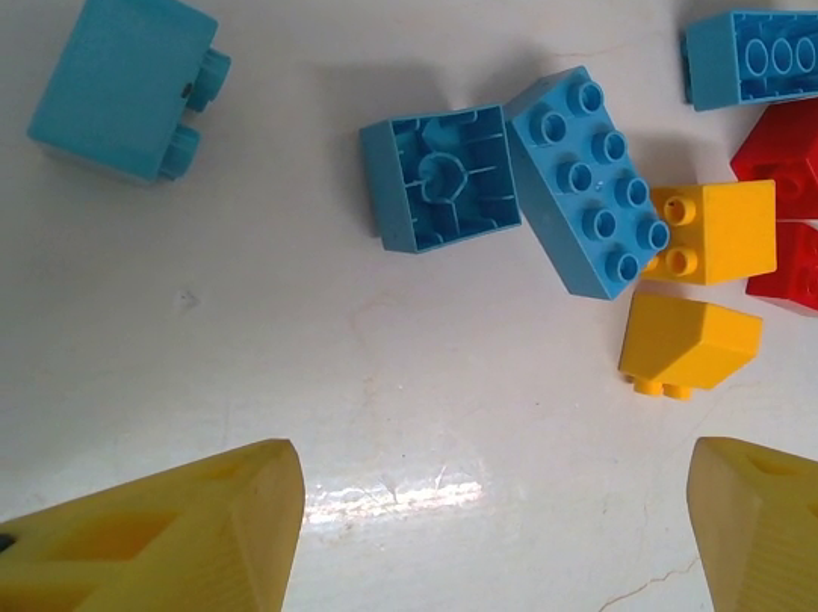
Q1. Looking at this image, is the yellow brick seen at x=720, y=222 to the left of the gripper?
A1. no

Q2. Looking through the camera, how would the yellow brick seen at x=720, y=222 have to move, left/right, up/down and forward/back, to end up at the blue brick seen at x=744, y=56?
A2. 0.6in to the right; 2.3in up; 0.7in forward

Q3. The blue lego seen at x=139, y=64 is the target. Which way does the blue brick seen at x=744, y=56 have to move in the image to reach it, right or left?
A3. left

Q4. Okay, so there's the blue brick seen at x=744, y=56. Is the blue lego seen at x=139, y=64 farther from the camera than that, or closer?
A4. closer

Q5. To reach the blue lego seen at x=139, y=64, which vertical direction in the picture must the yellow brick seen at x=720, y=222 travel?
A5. up

